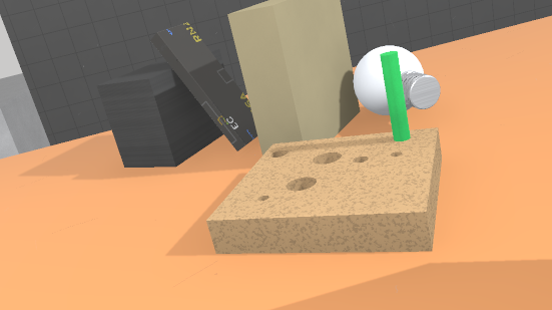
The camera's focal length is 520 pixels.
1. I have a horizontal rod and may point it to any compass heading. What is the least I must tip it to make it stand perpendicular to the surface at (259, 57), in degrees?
0
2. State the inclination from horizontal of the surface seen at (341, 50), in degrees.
90
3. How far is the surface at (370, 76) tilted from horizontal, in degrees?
65
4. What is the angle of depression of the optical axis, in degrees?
19
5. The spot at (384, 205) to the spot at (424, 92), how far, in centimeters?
15.6
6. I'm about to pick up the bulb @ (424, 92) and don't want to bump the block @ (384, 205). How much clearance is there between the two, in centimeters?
4.9
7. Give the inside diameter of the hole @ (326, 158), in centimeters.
1.8
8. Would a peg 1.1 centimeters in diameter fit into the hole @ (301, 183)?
Yes
